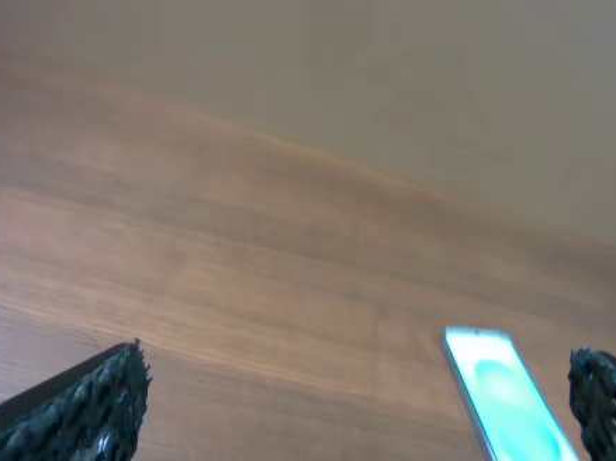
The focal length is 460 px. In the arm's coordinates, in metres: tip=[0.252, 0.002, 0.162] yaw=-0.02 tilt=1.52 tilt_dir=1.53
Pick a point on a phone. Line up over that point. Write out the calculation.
Phone: pixel (522, 433)
Spot straight below the gripper: below the picture
Gap right in the picture ≈ 0.177 m
Gap up in the picture ≈ 0.133 m
Picture right, in the arm's axes = (cos(yaw), sin(yaw)) = (cos(-0.02), sin(-0.02)) = (1.000, -0.020)
Picture up, in the arm's axes = (-sin(yaw), cos(yaw)) = (0.020, 1.000)
Move = gap right × picture right + gap up × picture up = 0.177 × (1.000, -0.020) + 0.133 × (0.020, 1.000) = (0.180, 0.129) m
Goal = tip + move = (0.252, 0.002) + (0.180, 0.129) = (0.432, 0.131) m
Distance to move = √(0.180² + 0.129²) = 0.221 m
Already lined up (within 0.02 m)? 0.221 ≥ 0.02, so no
